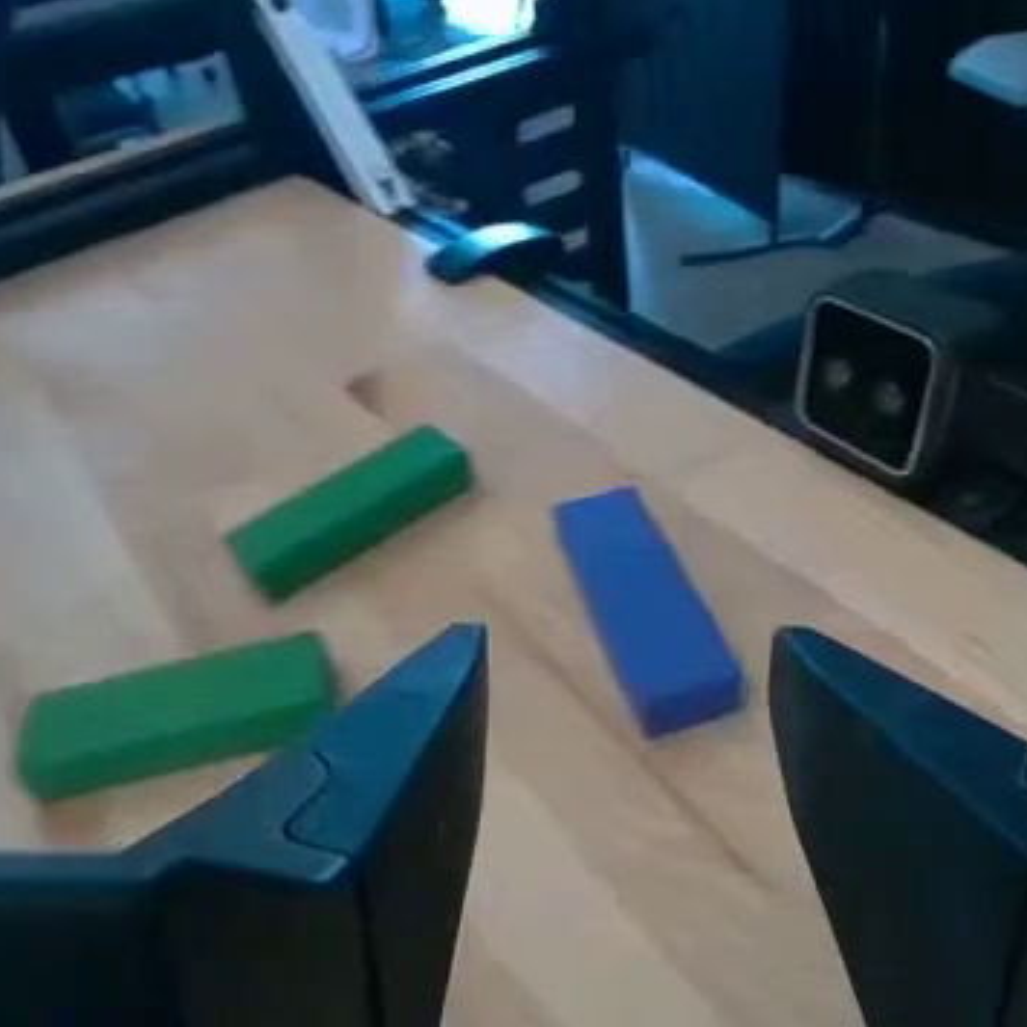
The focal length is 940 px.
**Would the blue block at (658,629) go between two walls 0.01 meters apart? True or false?**
false

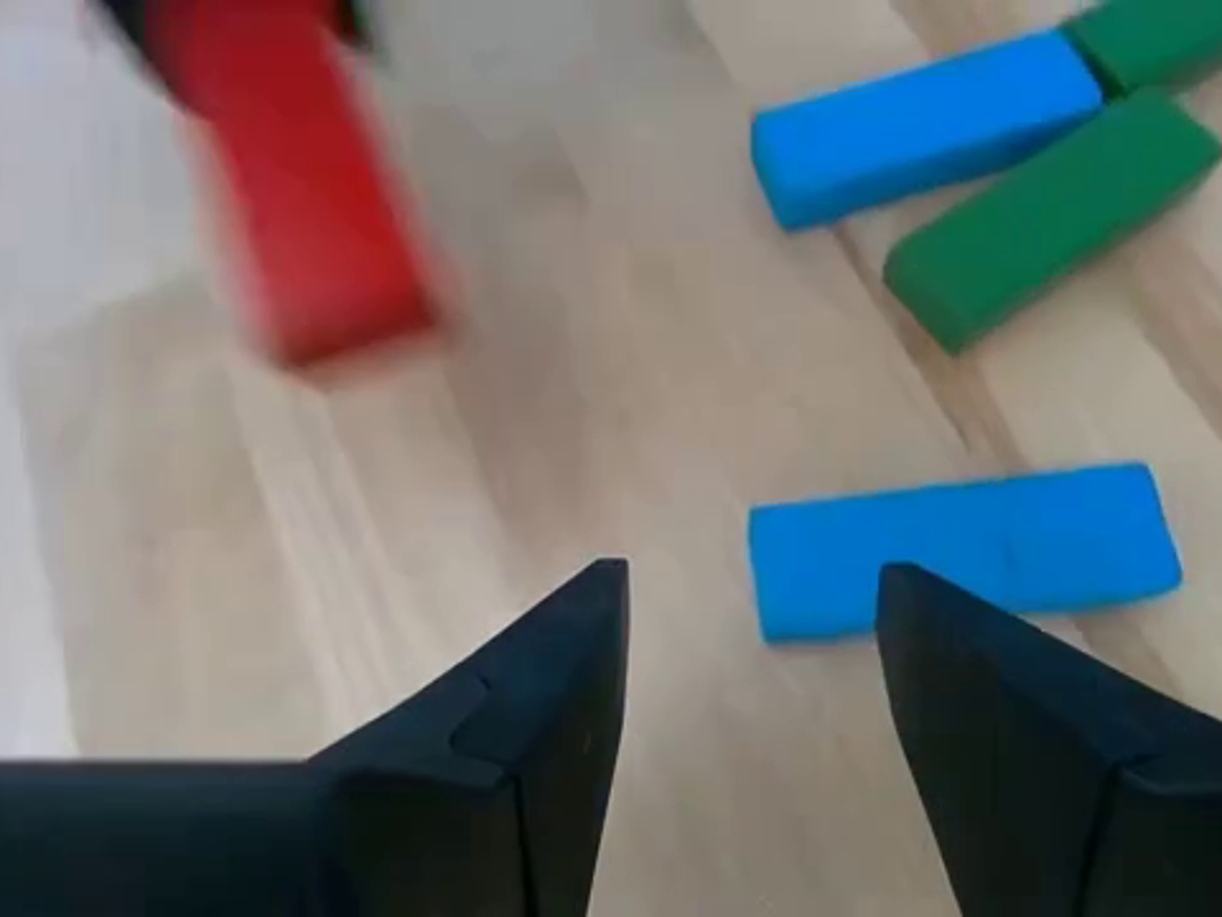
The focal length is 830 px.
**Would the green block at (1090,189) go between two walls 0.044 meters apart? True or false?**
true

